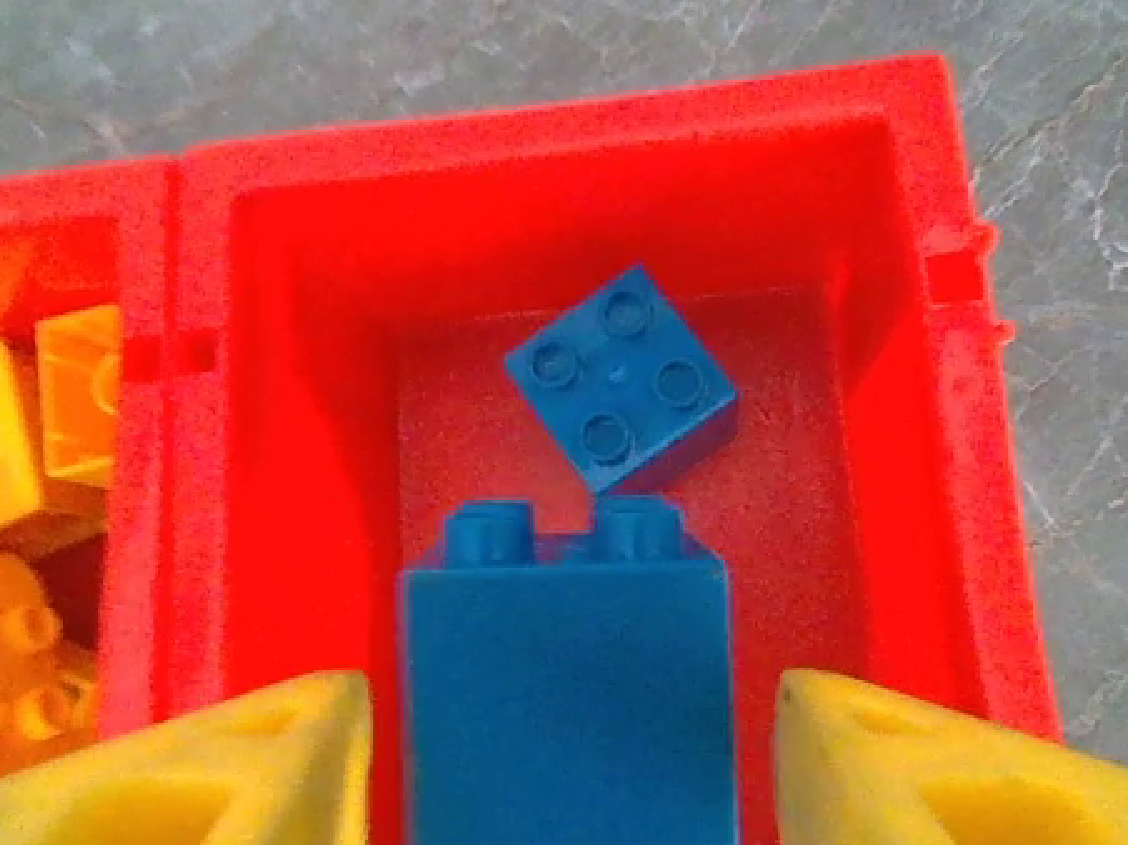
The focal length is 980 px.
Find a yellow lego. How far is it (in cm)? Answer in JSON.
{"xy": [76, 346], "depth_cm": 19.1}
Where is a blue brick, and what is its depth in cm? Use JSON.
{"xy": [621, 383], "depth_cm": 17.5}
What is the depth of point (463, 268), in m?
0.189
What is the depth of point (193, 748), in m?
0.074
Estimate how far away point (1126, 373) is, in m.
0.202
